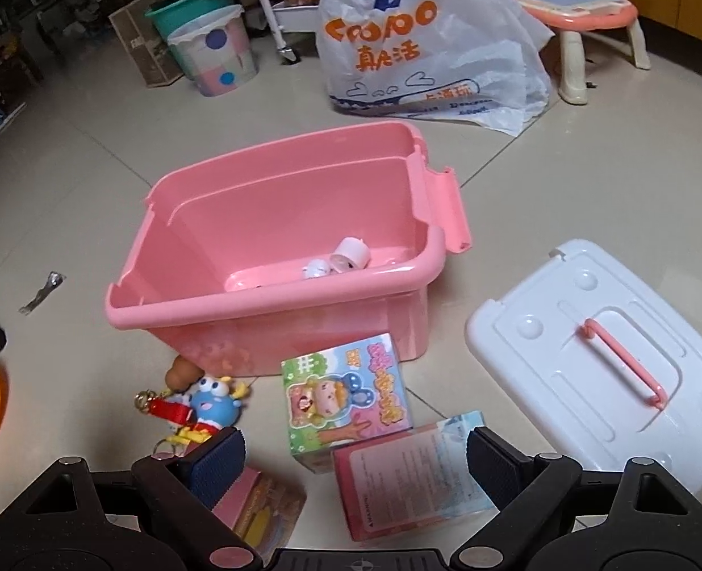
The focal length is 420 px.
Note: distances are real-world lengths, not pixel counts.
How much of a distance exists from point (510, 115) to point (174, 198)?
1.589 feet

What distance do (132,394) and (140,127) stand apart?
2.519 ft

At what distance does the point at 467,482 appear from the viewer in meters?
0.252

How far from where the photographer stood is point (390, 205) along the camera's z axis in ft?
1.404

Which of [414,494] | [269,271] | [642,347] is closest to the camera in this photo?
[414,494]

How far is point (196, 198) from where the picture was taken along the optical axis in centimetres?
42.3

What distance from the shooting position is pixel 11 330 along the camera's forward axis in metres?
0.589

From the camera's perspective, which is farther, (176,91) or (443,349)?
(176,91)

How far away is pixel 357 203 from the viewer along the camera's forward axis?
431 millimetres

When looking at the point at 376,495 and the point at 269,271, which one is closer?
the point at 376,495

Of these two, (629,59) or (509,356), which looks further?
(629,59)

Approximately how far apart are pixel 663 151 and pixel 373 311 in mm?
551

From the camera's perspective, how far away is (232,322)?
0.314 meters

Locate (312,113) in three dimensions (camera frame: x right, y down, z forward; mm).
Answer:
(-70, -313, 725)

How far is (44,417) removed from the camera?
0.452 m

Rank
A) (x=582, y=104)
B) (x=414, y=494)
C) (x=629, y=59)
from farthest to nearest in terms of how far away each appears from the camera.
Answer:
1. (x=629, y=59)
2. (x=582, y=104)
3. (x=414, y=494)

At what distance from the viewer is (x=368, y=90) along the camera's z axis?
62.0cm

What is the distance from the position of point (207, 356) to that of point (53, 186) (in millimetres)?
897

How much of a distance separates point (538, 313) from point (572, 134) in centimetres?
35.1

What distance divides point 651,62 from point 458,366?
890mm

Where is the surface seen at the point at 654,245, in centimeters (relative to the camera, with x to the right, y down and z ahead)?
(35.7, -5.8, 40.7)

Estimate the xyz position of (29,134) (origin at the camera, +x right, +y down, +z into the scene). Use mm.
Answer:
(-1447, -734, 1421)

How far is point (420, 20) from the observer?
51.2 cm
